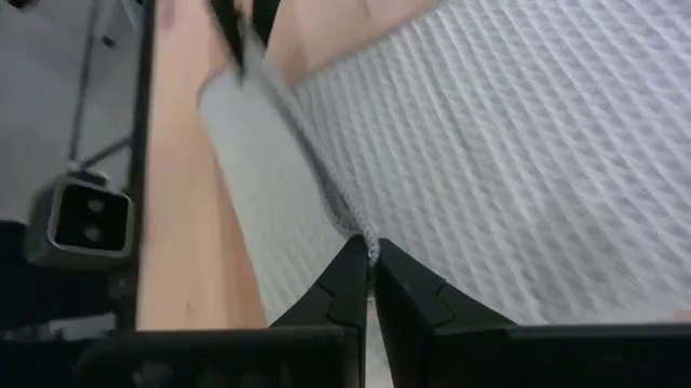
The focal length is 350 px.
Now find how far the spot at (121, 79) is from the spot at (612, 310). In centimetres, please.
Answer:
approx. 237.0 cm
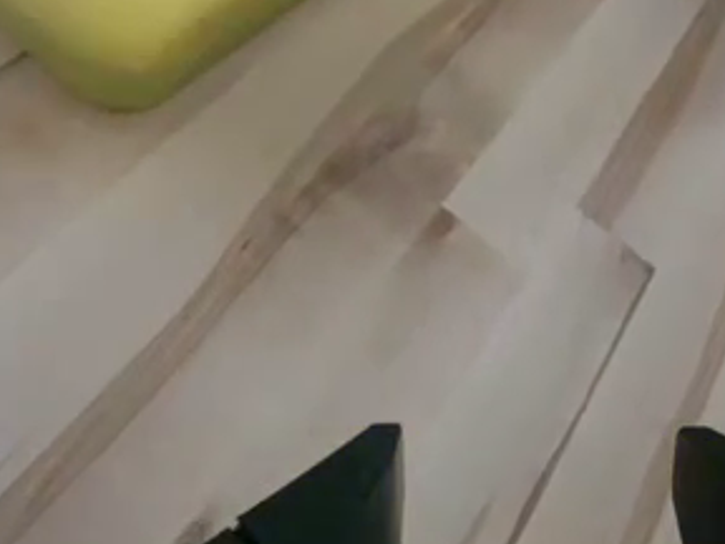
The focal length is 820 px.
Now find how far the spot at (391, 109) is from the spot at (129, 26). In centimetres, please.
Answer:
approx. 10.7 cm
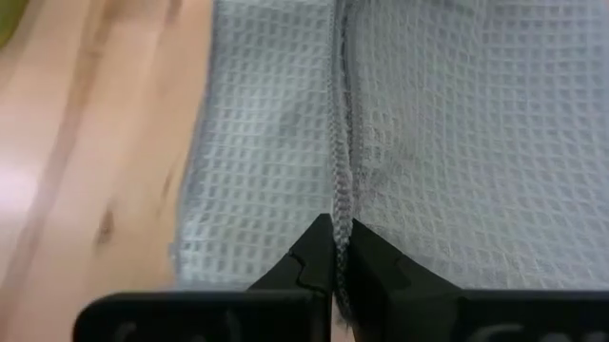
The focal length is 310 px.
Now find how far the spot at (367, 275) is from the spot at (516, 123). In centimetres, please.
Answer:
approx. 13.8 cm
